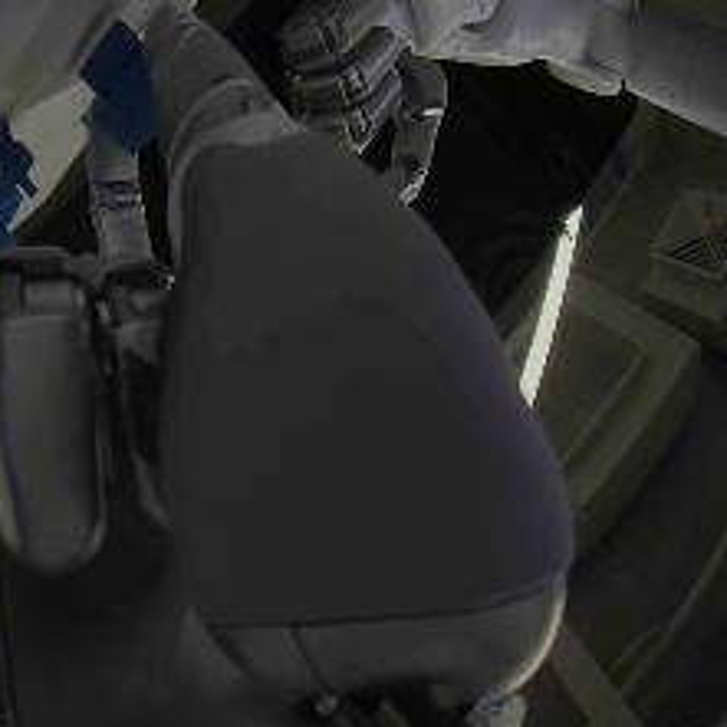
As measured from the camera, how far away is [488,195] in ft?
4.256

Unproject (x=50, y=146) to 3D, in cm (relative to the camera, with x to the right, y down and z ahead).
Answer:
(-15.6, -8.3, 17.3)

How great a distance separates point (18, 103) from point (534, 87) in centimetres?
148.7

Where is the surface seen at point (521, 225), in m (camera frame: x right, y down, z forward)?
(0.515, -0.320, 1.393)

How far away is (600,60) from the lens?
0.454 meters

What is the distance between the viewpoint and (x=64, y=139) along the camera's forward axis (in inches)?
7.54

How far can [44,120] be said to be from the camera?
0.136 meters

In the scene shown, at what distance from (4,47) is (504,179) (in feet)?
4.588

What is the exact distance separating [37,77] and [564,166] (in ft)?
5.277

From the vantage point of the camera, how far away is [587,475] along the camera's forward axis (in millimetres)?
2491

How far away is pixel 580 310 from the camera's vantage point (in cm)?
296.0

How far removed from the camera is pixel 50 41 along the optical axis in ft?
0.244

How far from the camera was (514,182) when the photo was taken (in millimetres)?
1332

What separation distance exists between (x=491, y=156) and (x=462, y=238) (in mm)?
215

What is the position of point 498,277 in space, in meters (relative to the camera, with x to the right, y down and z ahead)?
(0.431, -0.195, 1.413)

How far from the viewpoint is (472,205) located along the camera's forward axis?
1.279 m
